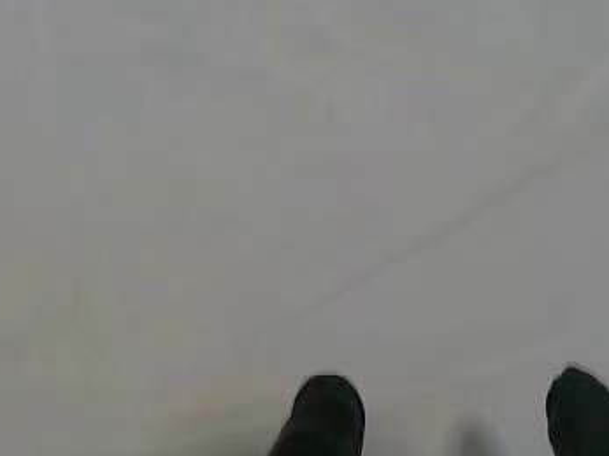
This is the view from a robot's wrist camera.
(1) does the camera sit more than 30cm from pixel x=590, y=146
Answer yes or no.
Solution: No.
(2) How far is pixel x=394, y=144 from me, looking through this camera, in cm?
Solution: 20.0cm.
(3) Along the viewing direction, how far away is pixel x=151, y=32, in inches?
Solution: 8.7in.
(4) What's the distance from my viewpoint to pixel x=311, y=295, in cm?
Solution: 17.9cm.
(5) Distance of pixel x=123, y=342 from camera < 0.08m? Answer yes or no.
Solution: No.
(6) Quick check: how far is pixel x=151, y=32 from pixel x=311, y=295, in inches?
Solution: 3.8in.
